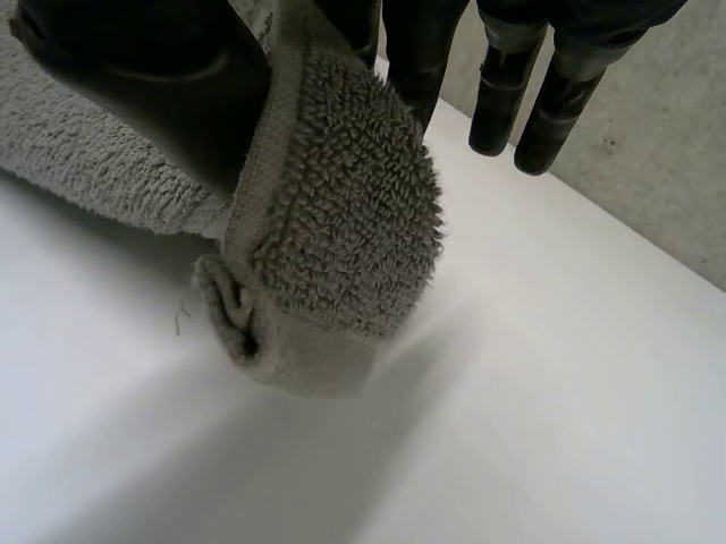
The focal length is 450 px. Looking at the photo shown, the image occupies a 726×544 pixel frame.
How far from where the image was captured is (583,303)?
0.436m

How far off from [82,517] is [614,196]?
2.209 feet

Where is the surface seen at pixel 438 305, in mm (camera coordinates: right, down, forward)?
(64, 30, 360)

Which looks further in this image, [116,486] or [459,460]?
[459,460]

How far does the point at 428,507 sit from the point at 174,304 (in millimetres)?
194

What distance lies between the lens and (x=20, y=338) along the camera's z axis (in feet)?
0.774

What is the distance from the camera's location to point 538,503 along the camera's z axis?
277 millimetres

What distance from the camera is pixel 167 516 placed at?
0.209 meters

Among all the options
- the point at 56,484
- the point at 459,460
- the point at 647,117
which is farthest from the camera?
the point at 647,117

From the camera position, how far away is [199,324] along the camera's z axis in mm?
276

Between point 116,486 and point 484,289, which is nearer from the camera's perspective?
point 116,486

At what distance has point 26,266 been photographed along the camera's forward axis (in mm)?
263

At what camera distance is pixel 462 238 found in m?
0.441

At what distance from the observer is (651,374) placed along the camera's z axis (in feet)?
1.300

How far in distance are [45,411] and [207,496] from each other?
0.090 m

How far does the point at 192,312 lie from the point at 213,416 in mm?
69

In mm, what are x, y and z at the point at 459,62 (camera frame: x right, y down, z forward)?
(157, -320, 691)

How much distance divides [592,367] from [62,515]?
37.4cm

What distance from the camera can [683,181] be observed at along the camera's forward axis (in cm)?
57.0

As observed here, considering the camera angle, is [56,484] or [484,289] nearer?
[56,484]

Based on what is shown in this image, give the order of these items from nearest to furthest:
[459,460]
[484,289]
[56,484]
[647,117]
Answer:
[56,484] < [459,460] < [484,289] < [647,117]

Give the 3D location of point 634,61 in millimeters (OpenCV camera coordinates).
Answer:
(351, -263, 564)

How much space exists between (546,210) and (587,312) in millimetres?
174
